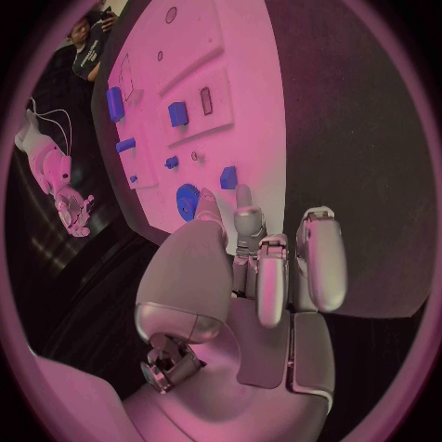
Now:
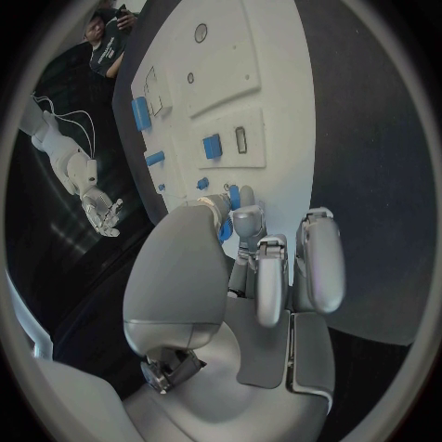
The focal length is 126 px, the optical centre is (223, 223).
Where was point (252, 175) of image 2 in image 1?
[220, 139]
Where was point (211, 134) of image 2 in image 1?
[177, 101]
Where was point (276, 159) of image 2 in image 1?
[243, 113]
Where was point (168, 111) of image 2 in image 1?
[140, 96]
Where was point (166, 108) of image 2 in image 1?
[138, 91]
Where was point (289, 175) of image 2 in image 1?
[259, 128]
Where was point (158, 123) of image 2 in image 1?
[131, 111]
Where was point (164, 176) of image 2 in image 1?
[137, 167]
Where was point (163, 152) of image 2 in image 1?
[135, 139]
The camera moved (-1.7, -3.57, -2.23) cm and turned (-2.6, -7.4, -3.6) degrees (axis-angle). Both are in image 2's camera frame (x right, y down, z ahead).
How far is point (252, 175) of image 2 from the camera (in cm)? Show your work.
Match in image 1: (220, 139)
Lens distortion: too large to triangulate
Depth ≈ 15.0 cm
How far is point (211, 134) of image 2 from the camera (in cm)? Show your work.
Match in image 1: (177, 101)
Lens distortion: too large to triangulate
Depth ≈ 14.8 cm
